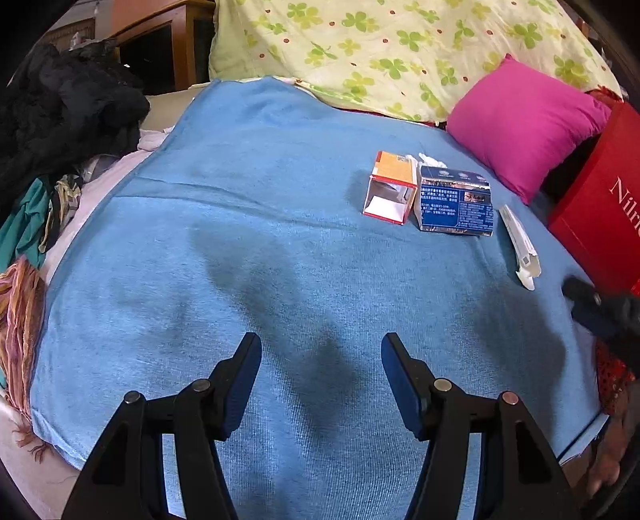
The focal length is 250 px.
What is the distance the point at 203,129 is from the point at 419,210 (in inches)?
17.58

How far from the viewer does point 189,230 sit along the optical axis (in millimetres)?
224

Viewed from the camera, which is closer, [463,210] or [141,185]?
[463,210]

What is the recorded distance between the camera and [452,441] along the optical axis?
0.048 m

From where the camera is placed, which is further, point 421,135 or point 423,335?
point 421,135

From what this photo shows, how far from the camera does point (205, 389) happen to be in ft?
0.229

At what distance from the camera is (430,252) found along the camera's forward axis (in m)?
0.224

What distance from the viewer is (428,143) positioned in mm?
428

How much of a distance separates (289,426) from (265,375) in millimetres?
37

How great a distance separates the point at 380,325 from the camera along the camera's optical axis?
0.178m

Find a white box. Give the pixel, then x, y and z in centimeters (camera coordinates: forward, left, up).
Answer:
[520,246], at (20.9, -22.8, 3.2)

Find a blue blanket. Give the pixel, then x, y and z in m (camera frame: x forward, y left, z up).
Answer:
[239, 239], at (0.222, 0.075, 0.033)

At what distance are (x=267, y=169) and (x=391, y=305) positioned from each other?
241 mm

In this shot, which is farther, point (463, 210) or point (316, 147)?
point (316, 147)

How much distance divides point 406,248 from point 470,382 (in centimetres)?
13.6

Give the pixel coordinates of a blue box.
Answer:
[456,199]

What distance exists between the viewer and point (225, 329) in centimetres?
16.5

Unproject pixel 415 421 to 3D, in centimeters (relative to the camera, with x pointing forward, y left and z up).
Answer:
(6.6, -3.2, -4.8)

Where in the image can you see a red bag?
(600,208)

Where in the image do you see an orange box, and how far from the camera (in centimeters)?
[390, 185], 22.2 centimeters

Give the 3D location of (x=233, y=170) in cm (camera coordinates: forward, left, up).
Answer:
(30.3, 11.9, 14.4)

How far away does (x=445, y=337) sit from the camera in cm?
17.2
